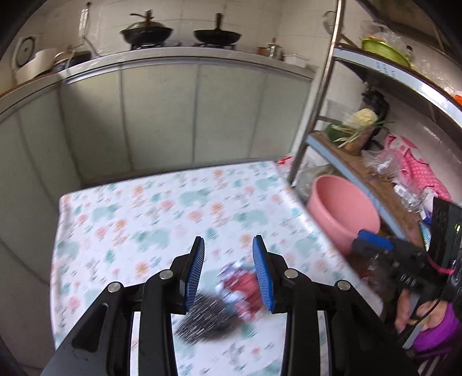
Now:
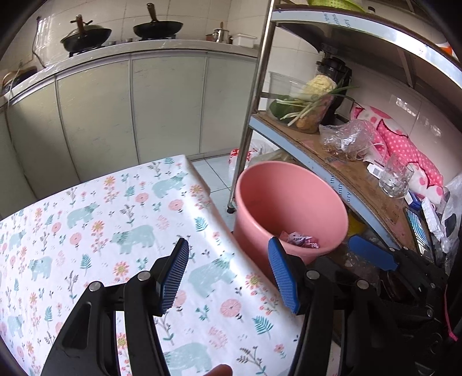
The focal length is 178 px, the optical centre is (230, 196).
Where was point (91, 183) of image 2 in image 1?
[200, 172]
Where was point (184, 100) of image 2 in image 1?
[243, 108]
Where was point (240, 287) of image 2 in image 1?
[324, 252]
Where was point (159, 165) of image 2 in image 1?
[256, 166]
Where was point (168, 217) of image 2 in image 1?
[273, 206]
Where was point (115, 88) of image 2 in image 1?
[181, 87]
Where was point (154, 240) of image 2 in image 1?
[267, 220]
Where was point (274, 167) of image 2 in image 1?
[331, 181]
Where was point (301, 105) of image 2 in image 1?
[350, 132]
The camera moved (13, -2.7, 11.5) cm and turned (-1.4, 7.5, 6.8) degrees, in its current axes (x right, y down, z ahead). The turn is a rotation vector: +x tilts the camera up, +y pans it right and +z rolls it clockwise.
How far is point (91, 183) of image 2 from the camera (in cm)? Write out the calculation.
Match in image 1: (200, 172)
Lens distortion: too large to triangulate
Estimated depth ≈ 25.2 cm
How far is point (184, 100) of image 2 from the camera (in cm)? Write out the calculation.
Match in image 1: (243, 108)
Lens distortion: too large to triangulate
Estimated depth ≈ 83.5 cm
